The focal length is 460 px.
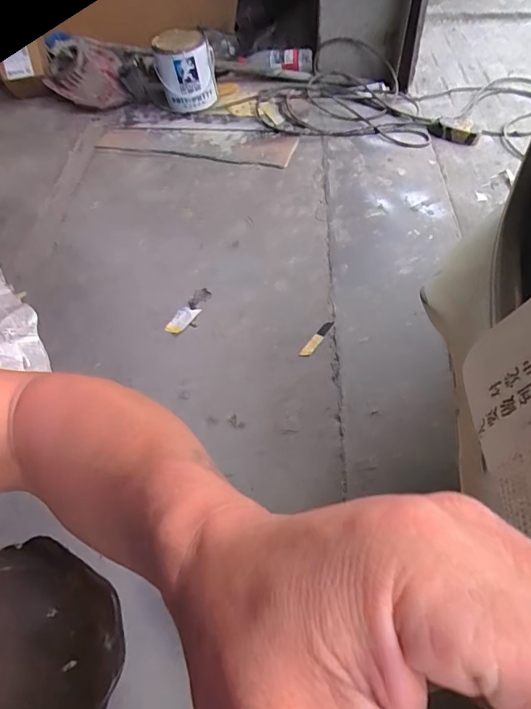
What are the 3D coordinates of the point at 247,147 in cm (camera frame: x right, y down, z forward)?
(-4.5, -50.1, 112.2)

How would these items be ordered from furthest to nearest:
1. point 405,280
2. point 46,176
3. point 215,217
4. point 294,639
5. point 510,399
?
point 46,176, point 215,217, point 405,280, point 510,399, point 294,639

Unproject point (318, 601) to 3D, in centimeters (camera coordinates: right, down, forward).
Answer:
(1.1, 5.1, 9.5)

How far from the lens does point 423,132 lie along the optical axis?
1223 millimetres

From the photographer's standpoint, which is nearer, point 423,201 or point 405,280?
point 405,280

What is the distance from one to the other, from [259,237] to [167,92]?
0.535 meters

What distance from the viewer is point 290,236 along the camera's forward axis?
963 millimetres

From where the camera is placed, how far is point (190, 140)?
1.127 meters

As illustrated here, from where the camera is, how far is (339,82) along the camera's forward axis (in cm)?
128.1

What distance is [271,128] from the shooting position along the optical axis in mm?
1173

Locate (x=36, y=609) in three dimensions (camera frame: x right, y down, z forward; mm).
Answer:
(-129, 143, 261)

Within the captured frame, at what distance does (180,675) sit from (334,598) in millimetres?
575

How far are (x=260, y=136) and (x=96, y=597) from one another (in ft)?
3.615

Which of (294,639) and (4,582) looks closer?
(294,639)

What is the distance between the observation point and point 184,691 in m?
0.543

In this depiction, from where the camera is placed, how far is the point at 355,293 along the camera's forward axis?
0.884 m

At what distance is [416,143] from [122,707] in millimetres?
1280

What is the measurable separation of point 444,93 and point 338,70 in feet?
1.070

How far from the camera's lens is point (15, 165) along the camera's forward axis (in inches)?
46.51

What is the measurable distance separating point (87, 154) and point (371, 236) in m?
0.760

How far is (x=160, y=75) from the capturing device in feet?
3.790

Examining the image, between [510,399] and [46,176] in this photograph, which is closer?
[510,399]

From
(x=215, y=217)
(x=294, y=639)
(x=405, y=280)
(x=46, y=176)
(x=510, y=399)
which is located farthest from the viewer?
(x=46, y=176)
